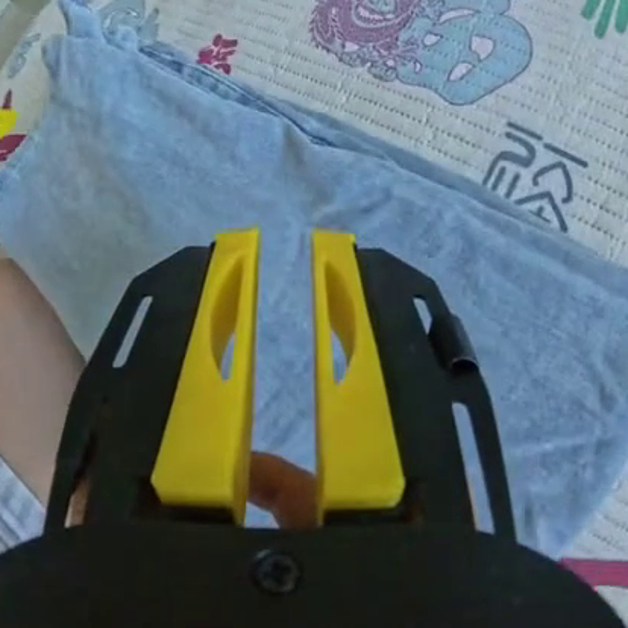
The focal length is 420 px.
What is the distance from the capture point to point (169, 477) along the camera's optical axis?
65 millimetres

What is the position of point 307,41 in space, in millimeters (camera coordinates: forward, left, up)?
(370, 4, 270)

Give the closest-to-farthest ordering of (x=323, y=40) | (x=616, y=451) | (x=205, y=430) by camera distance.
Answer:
(x=205, y=430), (x=616, y=451), (x=323, y=40)

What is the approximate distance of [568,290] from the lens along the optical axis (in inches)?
10.50

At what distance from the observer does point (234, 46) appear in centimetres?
39.9

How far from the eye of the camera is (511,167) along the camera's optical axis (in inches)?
12.17

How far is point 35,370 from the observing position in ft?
1.371

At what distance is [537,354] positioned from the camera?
272 millimetres

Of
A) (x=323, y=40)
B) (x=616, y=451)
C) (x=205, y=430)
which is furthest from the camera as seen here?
(x=323, y=40)

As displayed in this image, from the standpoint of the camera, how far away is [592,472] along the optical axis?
263 mm

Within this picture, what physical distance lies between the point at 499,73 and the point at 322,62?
0.552ft

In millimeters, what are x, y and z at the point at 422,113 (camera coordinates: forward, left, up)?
(333, -96, 169)

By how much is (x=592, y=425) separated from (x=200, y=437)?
291 millimetres

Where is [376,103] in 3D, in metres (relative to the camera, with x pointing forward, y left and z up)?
(0.348, -0.059, 0.185)

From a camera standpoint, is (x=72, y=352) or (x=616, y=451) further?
(x=72, y=352)

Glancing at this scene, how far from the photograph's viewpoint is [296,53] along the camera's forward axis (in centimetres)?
37.5

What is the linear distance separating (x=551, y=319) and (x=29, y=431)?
1.647ft

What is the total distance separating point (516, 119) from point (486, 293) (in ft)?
0.500

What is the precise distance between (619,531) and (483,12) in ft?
1.490

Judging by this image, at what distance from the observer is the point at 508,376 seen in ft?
0.911

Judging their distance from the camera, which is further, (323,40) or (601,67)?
(323,40)

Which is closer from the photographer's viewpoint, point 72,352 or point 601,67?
point 601,67

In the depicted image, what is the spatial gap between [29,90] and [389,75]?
22.02 inches
